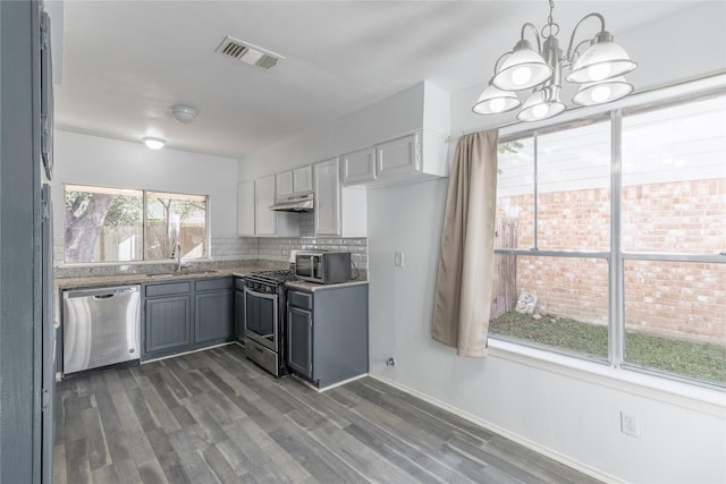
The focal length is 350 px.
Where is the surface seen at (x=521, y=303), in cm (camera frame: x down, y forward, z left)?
(44, 250, -114)

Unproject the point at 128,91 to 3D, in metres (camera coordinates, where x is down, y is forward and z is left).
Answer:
(-1.20, 2.76, 1.87)

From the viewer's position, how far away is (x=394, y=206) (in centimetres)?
319

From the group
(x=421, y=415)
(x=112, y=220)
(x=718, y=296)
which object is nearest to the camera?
(x=718, y=296)

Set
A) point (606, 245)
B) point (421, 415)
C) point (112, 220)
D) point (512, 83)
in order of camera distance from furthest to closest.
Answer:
1. point (112, 220)
2. point (421, 415)
3. point (606, 245)
4. point (512, 83)

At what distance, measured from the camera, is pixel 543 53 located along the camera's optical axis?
53.9 inches

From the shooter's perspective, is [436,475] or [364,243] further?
[364,243]

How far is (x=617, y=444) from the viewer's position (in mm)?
1930

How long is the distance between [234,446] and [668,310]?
2732mm

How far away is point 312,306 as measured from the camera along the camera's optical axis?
305 cm

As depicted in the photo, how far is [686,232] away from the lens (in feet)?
5.94

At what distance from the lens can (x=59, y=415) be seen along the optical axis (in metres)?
2.64

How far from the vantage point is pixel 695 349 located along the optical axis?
1822 millimetres

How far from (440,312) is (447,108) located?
1.63m

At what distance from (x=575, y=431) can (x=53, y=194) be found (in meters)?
5.17

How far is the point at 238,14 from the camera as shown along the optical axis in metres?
1.83

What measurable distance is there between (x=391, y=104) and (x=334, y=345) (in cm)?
217

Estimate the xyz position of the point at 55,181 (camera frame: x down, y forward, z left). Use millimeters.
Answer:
(-650, 3734, 3328)

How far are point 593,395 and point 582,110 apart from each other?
1.70 metres

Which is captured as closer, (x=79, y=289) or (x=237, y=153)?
(x=79, y=289)

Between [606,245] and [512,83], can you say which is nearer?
[512,83]

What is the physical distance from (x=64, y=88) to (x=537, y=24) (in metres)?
3.40

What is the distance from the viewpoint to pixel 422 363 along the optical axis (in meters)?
2.95
